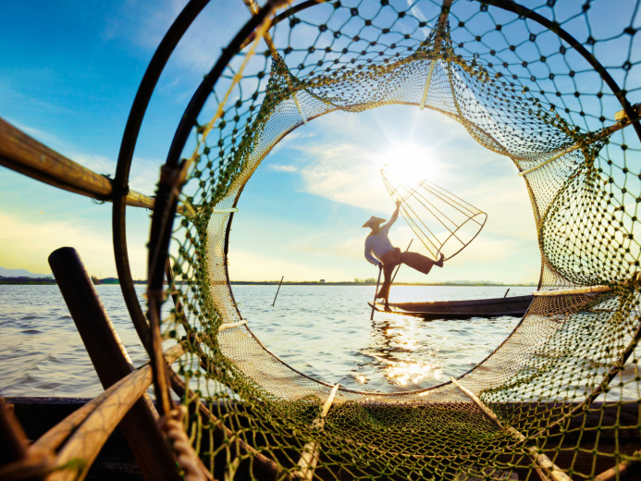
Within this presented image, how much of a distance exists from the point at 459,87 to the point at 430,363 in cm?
609

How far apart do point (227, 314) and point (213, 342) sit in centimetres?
174

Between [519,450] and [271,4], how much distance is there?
2499 mm

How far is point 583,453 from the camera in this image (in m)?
2.08

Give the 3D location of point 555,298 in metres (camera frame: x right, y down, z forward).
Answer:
(2.57, 0.64, 3.54)

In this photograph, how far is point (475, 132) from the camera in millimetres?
3740

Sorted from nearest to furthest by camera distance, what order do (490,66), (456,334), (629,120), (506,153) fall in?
1. (629,120)
2. (490,66)
3. (506,153)
4. (456,334)

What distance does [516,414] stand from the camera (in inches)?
95.1

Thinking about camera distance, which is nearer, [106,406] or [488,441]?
[106,406]

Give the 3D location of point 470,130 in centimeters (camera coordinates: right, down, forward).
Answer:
(176, -129, 379)

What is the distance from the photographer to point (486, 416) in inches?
101

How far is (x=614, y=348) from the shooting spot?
2.11 meters

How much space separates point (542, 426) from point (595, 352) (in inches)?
25.5

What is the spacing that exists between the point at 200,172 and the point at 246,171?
6.00 ft

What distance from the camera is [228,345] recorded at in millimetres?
3186

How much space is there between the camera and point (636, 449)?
2132 millimetres

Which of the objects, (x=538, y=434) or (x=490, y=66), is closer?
(x=538, y=434)

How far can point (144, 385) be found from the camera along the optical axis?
3.98 feet

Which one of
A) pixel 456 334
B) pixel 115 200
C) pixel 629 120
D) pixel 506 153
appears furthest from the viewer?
pixel 456 334

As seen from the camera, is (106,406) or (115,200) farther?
(115,200)

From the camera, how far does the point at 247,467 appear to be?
188 centimetres

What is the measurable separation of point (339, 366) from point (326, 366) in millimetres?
283

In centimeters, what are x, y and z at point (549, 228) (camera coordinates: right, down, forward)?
(246, -13, 346)
